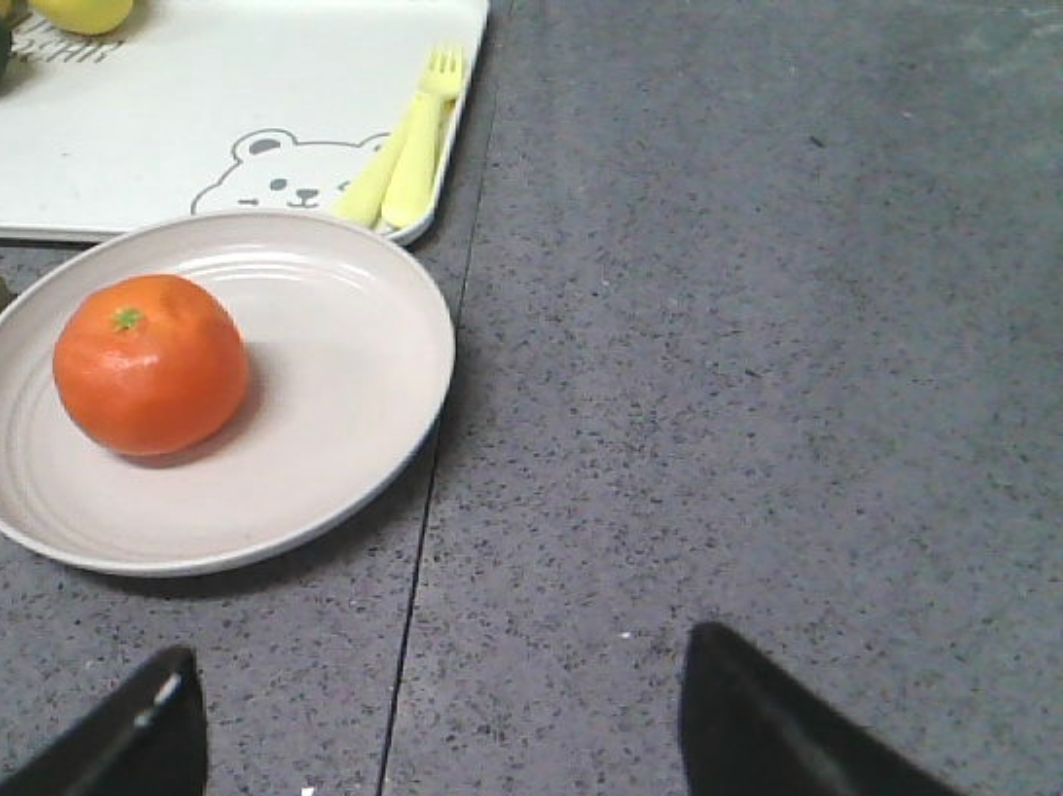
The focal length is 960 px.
* **true width of the orange:** 6.8 centimeters.
* **the plate at pixel (343, 320) range from camera:** 42.3 centimeters.
* **depth at the fork at pixel (411, 183):** 47.4 centimeters.
